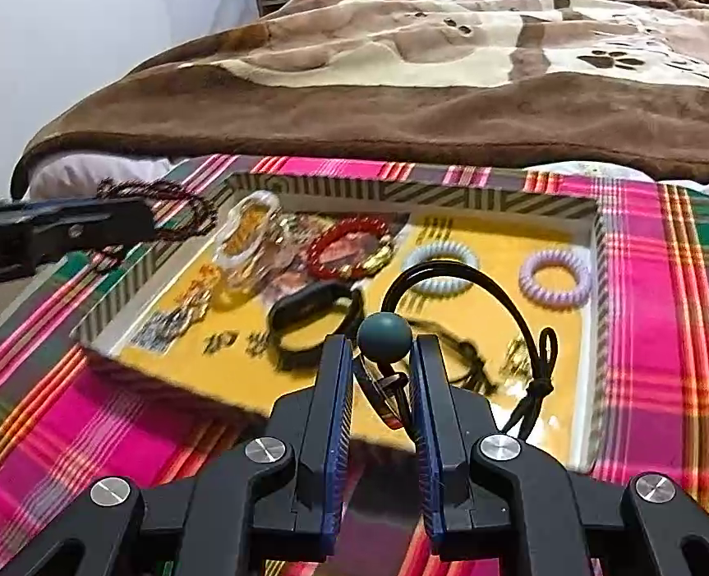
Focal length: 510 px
[INFO] distance from camera to the teal ball seen at [382, 333]: 12.0 cm
[INFO] the surface at [680, 288] z distance from camera: 30.8 cm
[INFO] farther of the surface at [573, 169] and the surface at [464, 550]: The surface at [573, 169]
[INFO] viewer distance to the surface at [27, 457]: 27.2 cm
[INFO] the surface at [276, 310] or the surface at [303, 516] in front: The surface at [303, 516]
[INFO] the surface at [464, 550]–the surface at [369, 296] distance: 28.0 cm
[INFO] the surface at [369, 296] distance to camera: 34.9 cm
[INFO] the surface at [276, 310] to the teal ball seen at [382, 333] dist: 21.5 cm
